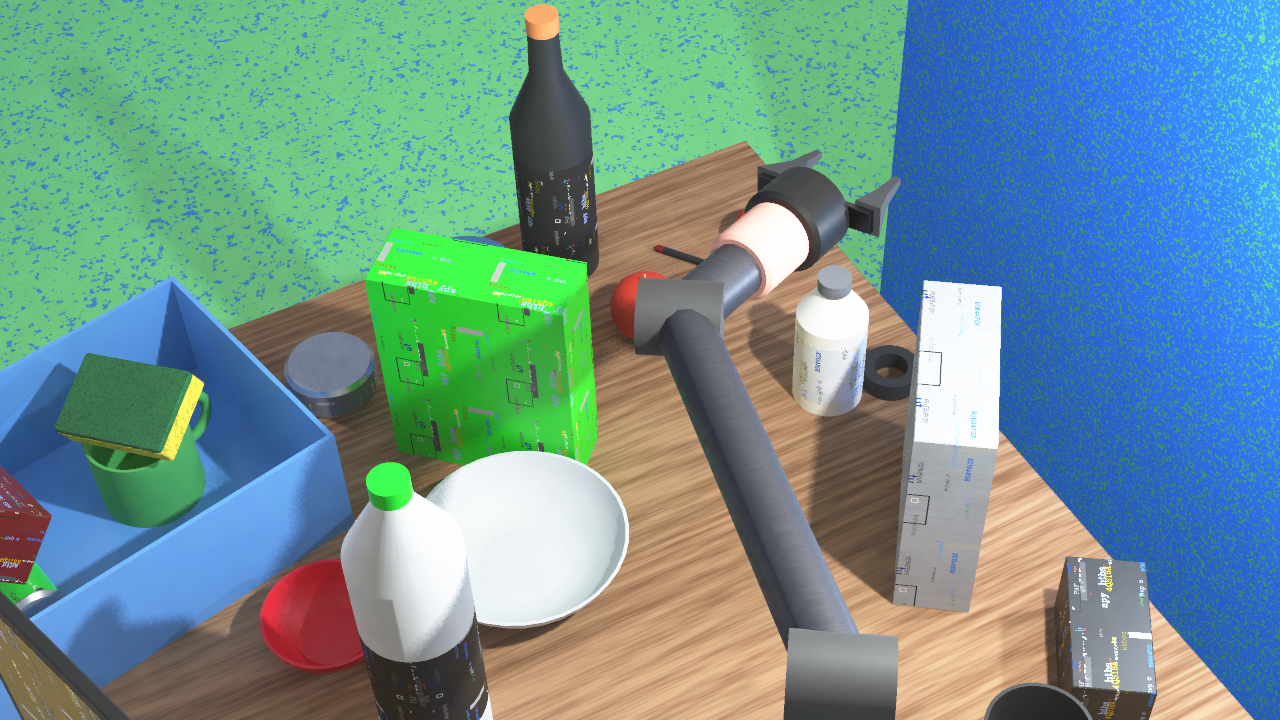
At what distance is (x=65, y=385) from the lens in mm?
1627

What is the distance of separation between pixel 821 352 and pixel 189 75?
1851 millimetres

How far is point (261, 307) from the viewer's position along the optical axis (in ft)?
8.96

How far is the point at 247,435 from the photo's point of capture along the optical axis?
5.473 feet

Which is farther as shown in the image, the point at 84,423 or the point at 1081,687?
the point at 84,423

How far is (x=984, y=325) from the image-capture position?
144.7cm

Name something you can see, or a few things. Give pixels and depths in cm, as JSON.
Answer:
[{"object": "bottle", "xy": [830, 345], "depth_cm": 159.9}, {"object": "box", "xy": [1105, 638], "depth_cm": 140.9}]

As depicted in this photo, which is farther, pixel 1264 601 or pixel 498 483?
pixel 1264 601

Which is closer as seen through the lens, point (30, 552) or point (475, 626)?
point (475, 626)

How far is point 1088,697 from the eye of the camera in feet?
4.55

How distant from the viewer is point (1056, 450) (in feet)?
6.54

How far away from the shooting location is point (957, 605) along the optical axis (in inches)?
59.41

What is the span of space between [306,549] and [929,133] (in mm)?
852

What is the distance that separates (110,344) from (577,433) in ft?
1.43

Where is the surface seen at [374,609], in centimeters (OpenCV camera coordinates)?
(-18.7, 17.6, 127.0)

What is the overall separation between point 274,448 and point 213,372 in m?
0.10

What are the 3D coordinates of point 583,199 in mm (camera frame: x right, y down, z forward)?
(-54, -154, 1727)

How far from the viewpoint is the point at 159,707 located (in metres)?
1.47
